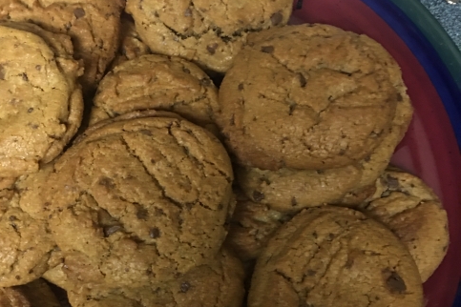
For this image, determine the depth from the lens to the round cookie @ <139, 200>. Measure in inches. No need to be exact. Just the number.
12
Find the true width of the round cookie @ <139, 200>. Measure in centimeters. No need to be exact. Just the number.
7
